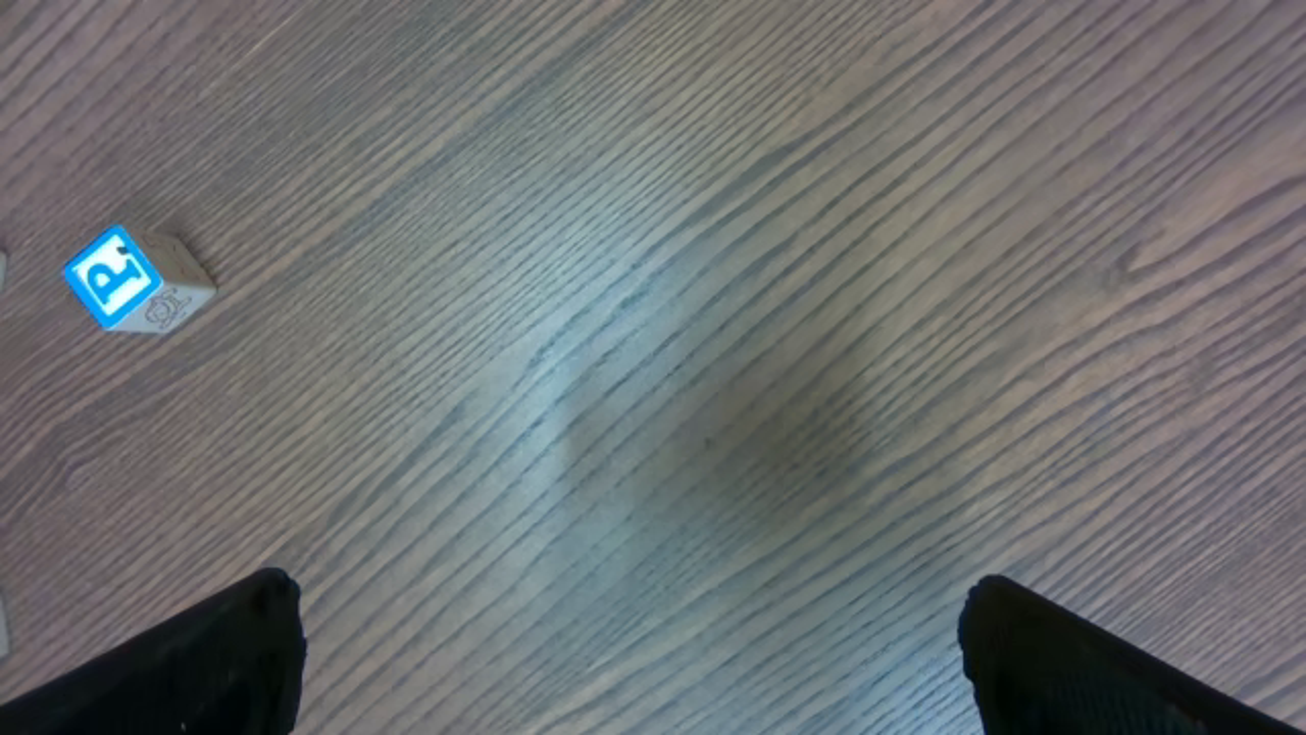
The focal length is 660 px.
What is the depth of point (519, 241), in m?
0.270
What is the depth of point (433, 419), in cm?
27.4
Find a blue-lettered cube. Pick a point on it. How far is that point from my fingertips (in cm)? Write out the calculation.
Where the fingertips would meet: pixel (645, 608), depth ≈ 9.5 cm
Blue-lettered cube: pixel (137, 282), depth ≈ 24.8 cm
Forward = object depth − fingertip depth = 24.8 − 9.5 = 15.3 cm
Right of the fingertips ≈ -19.3 cm
Down from the fingertips ≈ -6.6 cm
Straight-line distance = √(forward² + right² + down²) = √(15.3² + (-19.3)² + (-6.6)²) = 25.5 cm
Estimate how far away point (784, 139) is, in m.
0.263
